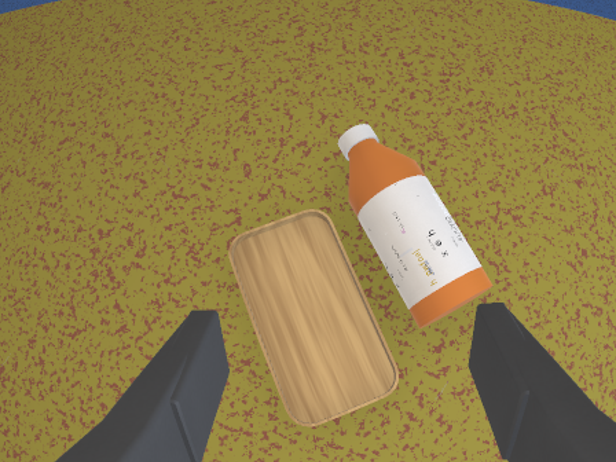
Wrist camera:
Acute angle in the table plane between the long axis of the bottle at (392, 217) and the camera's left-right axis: 65 deg
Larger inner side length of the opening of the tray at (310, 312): 14.8cm
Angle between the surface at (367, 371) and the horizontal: 0 deg
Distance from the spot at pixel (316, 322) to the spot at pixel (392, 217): 9.5cm
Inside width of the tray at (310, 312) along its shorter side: 7.9cm
